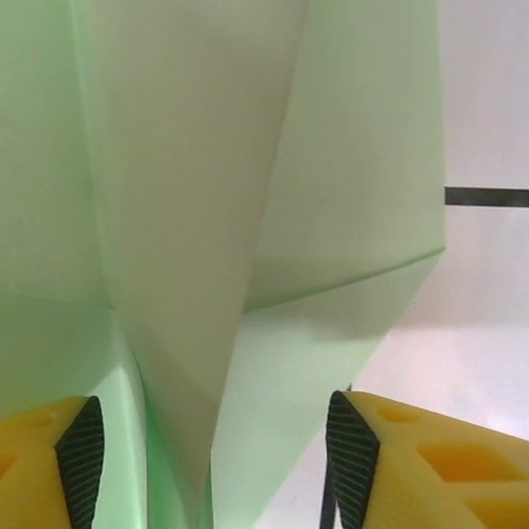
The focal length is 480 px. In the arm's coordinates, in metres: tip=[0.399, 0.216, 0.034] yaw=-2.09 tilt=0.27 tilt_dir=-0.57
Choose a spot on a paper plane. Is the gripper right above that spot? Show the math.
Paper plane: at (181, 163)
Where the gripper would land: (212, 370)
Gap right in the picture: about -0.006 m
Gap up in the picture: about 0.048 m
Picture right, in the arm's axes = (cos(yaw), sin(yaw)) = (cos(-2.09), sin(-2.09)) = (-0.496, -0.868)
Picture up, in the arm's axes = (-sin(yaw), cos(yaw)) = (0.868, -0.496)
Move = gap right * picture right + gap up * picture up = -0.006 * (-0.496, -0.868) + 0.048 * (0.868, -0.496) = (0.045, -0.019) m
Goal = tip + move = (0.399, 0.216) + (0.045, -0.019) = (0.444, 0.197) m
Length of the move = sqrt(0.045^2 + (-0.019)^2) = 0.049 m
Lined up (within 0.02 m)? 0.049 >= 0.02, so no
